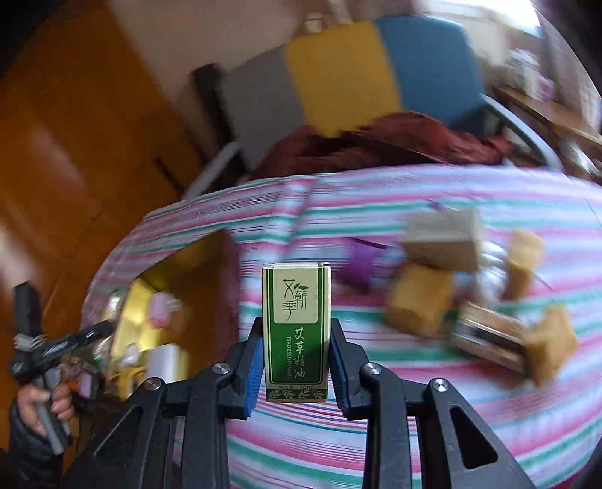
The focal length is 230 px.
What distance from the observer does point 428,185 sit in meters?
0.331

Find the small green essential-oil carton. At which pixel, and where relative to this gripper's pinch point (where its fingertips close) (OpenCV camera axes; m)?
[296, 331], offset (-0.001, -0.006, -0.028)

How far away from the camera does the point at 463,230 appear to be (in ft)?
0.591

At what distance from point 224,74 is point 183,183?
704mm

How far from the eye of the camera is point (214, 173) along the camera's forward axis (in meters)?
0.868

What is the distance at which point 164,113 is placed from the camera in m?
1.041

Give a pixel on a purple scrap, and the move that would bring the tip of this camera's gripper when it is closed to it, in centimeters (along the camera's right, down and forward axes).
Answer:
[359, 263], offset (7.3, -3.6, 13.2)

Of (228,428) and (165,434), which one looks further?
(228,428)

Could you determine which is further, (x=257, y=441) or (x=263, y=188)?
(x=263, y=188)

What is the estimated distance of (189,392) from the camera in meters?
0.063

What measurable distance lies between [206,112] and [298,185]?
3.071ft

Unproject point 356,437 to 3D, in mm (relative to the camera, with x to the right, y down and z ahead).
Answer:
(58, 165, 167)

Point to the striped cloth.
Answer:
(523,420)

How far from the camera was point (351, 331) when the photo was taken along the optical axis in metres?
0.242

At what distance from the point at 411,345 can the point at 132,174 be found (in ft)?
4.370

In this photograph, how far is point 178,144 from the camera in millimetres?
1181

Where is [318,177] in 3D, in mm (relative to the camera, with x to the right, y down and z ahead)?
(48, -178, 457)

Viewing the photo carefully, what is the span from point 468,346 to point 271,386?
19.4 cm

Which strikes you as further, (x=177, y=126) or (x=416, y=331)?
(x=177, y=126)

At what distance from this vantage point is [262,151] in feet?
3.257
